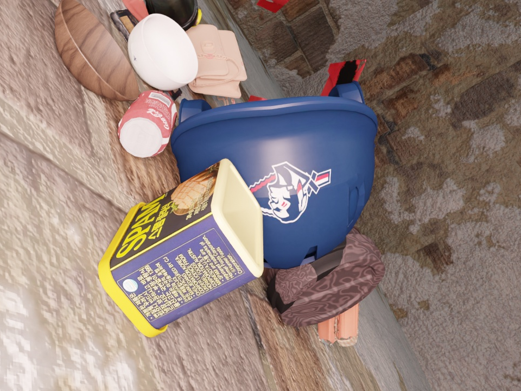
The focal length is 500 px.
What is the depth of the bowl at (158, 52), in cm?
70.7
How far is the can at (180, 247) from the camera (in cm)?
42.1
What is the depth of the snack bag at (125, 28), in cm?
75.9
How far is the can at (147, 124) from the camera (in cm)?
55.1
